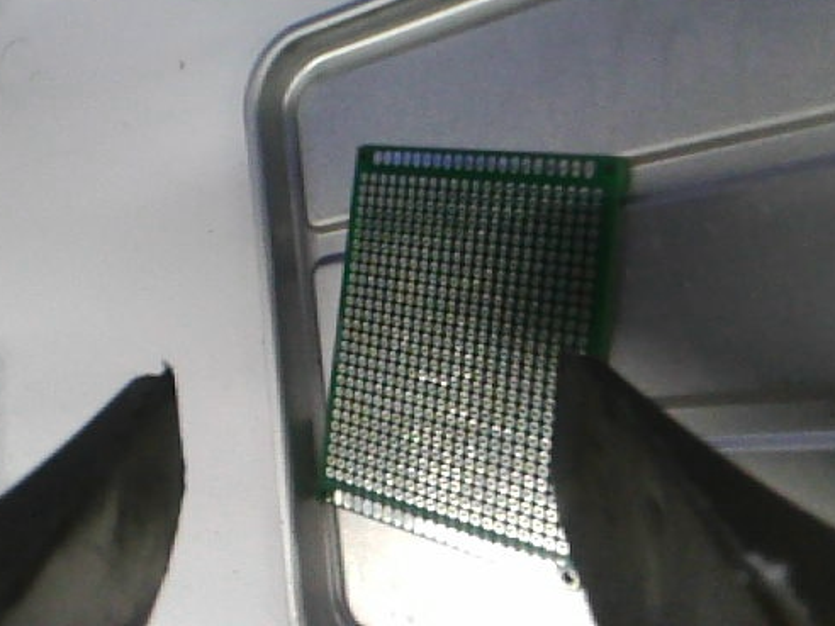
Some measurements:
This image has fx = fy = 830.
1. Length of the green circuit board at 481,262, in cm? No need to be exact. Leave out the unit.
8
